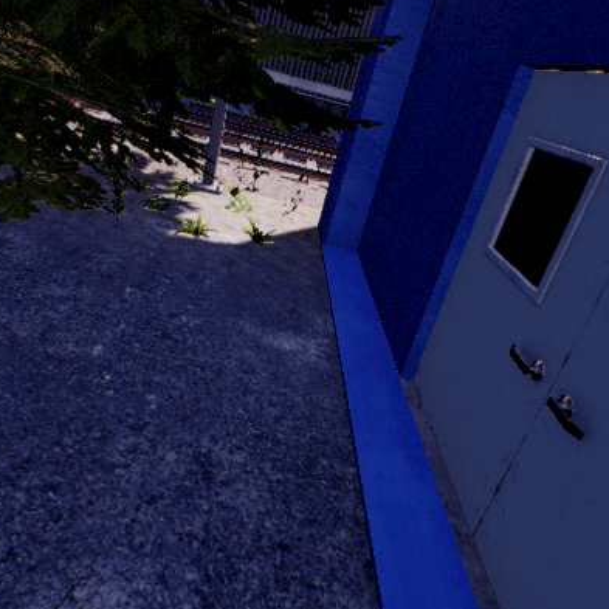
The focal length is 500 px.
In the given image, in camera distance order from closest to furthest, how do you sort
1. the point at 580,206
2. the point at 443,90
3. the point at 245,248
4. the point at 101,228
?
the point at 580,206, the point at 443,90, the point at 101,228, the point at 245,248

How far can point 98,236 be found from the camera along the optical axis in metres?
5.37

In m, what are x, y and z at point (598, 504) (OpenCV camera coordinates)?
(1.17, 0.79, 2.04)

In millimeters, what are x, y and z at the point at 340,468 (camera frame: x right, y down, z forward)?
(224, 1019, 3191)

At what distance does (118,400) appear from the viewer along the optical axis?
127 inches

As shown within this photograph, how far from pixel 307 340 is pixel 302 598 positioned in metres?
2.35

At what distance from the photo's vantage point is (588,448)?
7.04 ft

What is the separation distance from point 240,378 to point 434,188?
7.56 feet

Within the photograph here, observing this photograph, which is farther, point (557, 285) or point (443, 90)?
point (443, 90)

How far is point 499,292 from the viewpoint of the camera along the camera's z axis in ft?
10.1

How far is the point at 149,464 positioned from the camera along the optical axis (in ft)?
9.34

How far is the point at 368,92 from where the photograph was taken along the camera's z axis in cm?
596

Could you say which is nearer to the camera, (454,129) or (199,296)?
(454,129)

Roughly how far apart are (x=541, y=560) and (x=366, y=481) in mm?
1039

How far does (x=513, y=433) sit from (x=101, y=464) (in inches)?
87.7

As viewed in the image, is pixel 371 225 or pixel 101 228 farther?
pixel 371 225

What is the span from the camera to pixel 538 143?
292 centimetres

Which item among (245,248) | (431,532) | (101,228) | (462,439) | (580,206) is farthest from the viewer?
(245,248)

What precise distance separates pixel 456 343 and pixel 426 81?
3.09 m

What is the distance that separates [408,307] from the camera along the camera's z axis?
435 cm

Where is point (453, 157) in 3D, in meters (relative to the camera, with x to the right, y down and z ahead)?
(1.21, -1.21, 3.98)

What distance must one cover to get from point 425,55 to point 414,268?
8.86ft

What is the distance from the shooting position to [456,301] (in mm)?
3676
